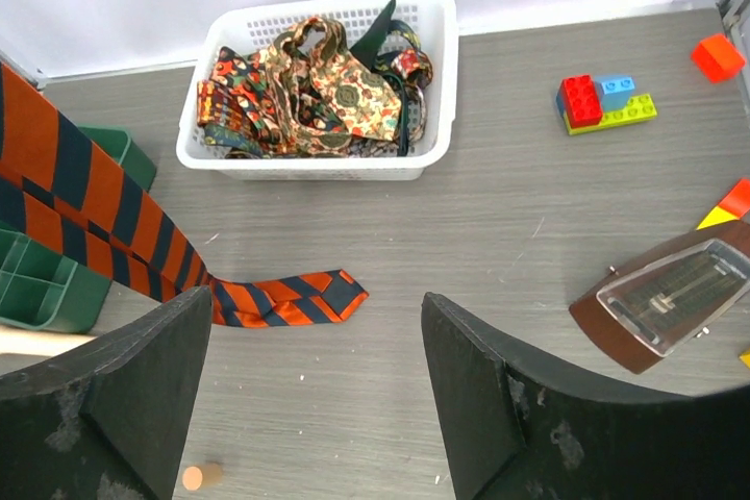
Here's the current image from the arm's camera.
**Question:** Are my fingertips within 90 centimetres of the brown metronome at (649, 307)?
[A] No
[B] Yes
**Answer:** B

